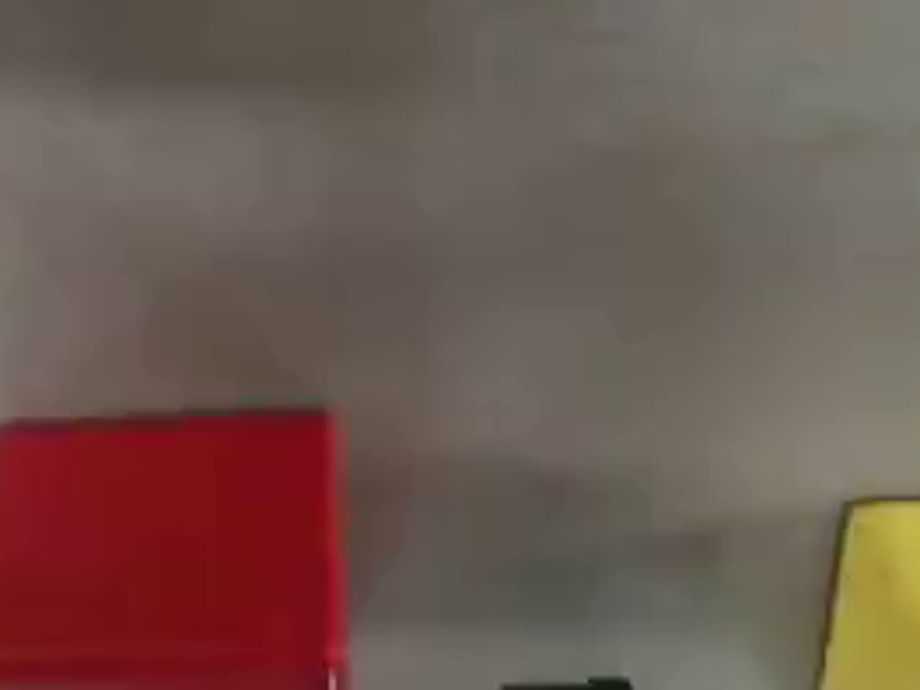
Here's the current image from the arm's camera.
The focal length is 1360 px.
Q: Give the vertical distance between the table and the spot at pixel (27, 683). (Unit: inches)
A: 2.1 inches.
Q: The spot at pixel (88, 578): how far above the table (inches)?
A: 1.5 inches.
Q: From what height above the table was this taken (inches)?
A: 6.3 inches.
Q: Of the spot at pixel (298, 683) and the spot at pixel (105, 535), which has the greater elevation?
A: The spot at pixel (298, 683).
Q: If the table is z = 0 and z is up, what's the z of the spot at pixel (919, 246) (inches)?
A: 0.0 inches.
